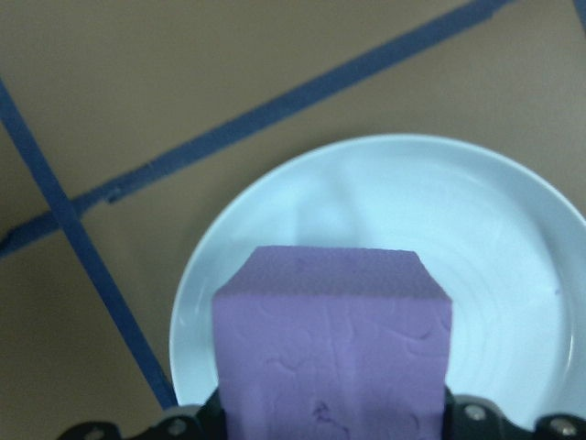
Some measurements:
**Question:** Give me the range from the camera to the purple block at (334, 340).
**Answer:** It's 11.3 centimetres away.

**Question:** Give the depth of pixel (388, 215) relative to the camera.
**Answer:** That's 18.7 centimetres.

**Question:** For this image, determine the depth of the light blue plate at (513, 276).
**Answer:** 18.9 centimetres from the camera.

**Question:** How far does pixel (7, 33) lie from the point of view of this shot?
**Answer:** Maybe 18.3 centimetres.

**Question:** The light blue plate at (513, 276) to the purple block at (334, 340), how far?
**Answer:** approx 11.5 centimetres

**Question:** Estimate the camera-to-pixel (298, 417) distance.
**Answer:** It's about 11.8 centimetres away.

